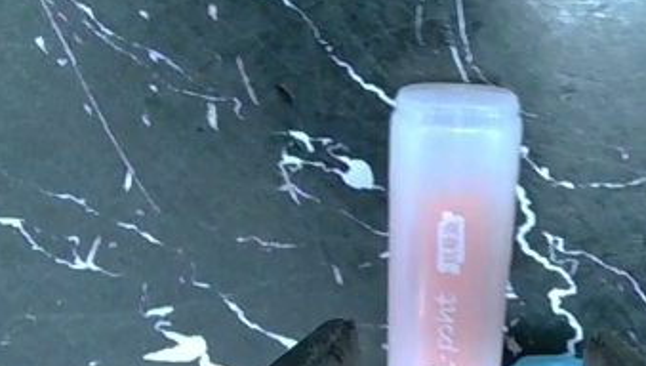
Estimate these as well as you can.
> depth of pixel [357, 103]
About 15.5 cm.
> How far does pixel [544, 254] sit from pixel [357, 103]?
About 5.1 cm, straight-line.
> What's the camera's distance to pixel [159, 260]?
About 17.4 cm.
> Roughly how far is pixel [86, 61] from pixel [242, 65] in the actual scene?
About 2.7 cm apart.
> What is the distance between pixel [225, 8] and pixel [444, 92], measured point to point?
About 4.0 cm apart.
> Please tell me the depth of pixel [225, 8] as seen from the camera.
14.8 cm.
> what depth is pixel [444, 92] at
Looks like 14.6 cm.
